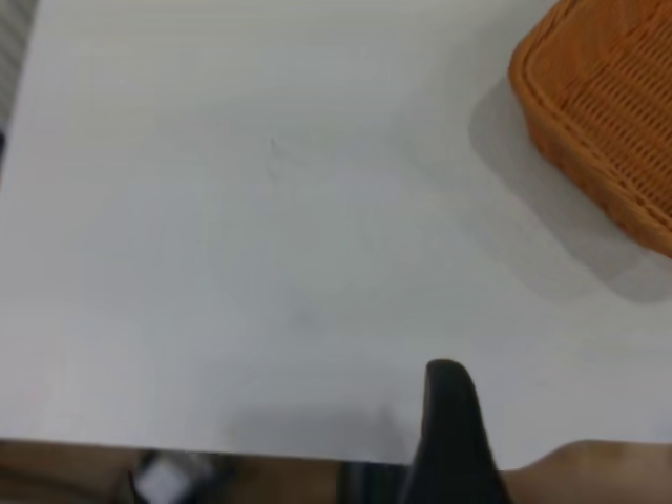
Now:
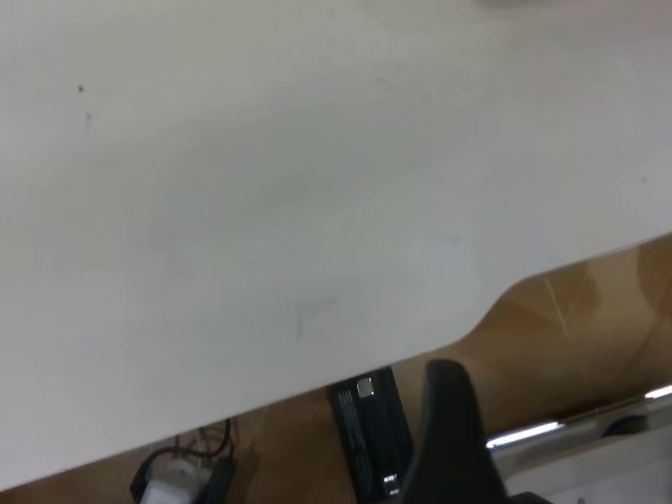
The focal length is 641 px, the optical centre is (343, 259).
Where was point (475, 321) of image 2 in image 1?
[530, 462]
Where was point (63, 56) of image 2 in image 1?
[269, 117]
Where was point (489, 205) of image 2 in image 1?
[576, 366]
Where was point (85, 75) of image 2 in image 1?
[281, 138]
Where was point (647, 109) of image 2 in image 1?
out of view
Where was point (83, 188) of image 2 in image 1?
[247, 228]
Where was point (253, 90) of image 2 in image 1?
[410, 198]
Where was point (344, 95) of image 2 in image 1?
[484, 228]
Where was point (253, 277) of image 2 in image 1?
[356, 351]
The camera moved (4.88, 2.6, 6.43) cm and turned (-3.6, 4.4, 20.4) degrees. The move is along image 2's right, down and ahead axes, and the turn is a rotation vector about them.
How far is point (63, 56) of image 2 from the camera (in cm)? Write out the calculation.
Match in image 1: (269, 117)
Lens distortion: small
With the camera's turn undone = (269, 117) rotated by (3.6, -4.4, -20.4) degrees = (164, 117)
Shift in x = 164 - 63 = 101 px
Pixels from centre = 164 - 343 = -179 px
Depth = (focal length * move right - pixels from centre * move ahead) / shift = (641 * 4.88 - (-179) * 6.43) / 101 = (3128.08 - (-1150.97)) / 101 = 4279.05 / 101 = 42.4 cm
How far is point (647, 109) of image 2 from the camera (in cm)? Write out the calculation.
Match in image 1: out of view, so can't triangulate
Depth: about 41.8 cm
